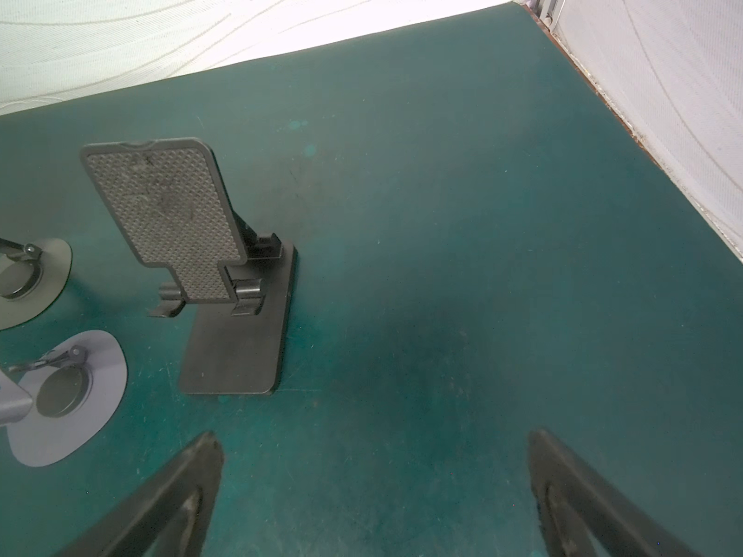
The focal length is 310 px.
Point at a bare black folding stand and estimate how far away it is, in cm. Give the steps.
Position in the image: (159, 182)
Edges: (160, 140), (268, 391)
Size in the image = sqrt((268 - 160)**2 + (391 - 140)**2) = 273 px
Actual size ~ 15.4 cm
Distance from the camera = focal length * actual size / size in the image = 310 * 15.4 / 273 = 17.5 cm
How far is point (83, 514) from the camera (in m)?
0.195
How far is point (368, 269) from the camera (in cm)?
25.5
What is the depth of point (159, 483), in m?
0.070
